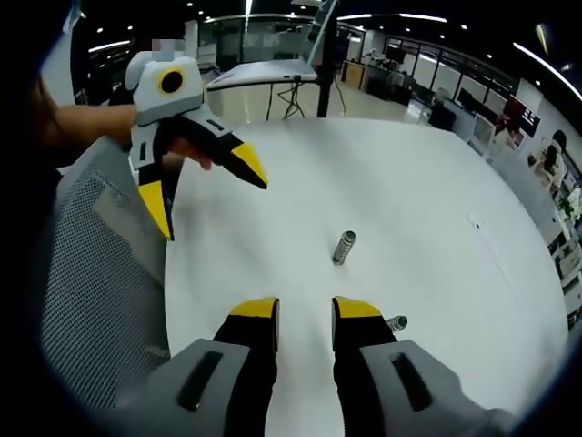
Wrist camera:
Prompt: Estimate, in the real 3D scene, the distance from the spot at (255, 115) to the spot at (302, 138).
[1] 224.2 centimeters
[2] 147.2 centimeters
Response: 1

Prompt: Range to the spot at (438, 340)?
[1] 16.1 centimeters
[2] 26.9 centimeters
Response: 1

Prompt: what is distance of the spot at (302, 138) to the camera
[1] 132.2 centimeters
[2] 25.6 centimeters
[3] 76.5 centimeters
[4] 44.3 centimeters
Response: 4

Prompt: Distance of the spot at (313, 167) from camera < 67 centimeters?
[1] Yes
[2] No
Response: 1

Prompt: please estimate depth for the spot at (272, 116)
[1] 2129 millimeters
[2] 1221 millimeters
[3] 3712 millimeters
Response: 1

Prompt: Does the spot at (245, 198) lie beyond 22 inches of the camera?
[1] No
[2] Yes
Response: 1

